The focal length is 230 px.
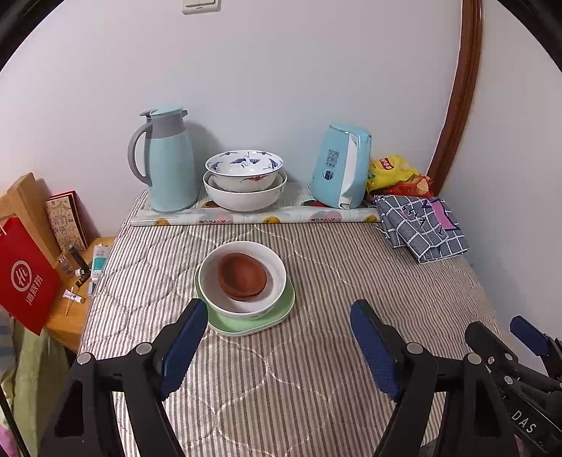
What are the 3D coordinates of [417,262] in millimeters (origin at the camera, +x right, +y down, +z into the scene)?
(315, 75, 457)

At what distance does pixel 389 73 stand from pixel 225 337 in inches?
29.25

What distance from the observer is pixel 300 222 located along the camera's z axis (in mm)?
513

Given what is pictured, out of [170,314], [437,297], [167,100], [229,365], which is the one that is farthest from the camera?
[167,100]

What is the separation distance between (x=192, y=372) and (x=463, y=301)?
560 millimetres

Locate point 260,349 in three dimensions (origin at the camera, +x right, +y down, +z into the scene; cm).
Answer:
(-3.0, 17.2, 29.3)

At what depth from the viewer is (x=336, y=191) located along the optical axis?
1.752 feet

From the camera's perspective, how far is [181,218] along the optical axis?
465 millimetres

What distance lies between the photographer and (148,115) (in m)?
0.380

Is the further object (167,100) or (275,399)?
(167,100)

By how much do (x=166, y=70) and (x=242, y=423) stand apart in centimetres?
70.3

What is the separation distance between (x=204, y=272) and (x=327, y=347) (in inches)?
8.33

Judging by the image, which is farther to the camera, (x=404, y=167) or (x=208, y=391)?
(x=404, y=167)

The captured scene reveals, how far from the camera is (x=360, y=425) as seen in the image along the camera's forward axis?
208 millimetres

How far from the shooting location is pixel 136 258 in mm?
390

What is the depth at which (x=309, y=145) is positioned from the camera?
610mm

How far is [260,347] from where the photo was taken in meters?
0.296

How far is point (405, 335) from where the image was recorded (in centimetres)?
32.1

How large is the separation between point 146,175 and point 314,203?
1.375 ft

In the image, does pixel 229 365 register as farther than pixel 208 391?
Yes

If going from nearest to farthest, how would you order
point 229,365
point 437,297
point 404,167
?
point 229,365, point 437,297, point 404,167

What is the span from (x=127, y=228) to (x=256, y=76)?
1.564 feet

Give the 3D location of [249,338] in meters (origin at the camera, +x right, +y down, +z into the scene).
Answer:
(-0.046, 0.160, 0.305)
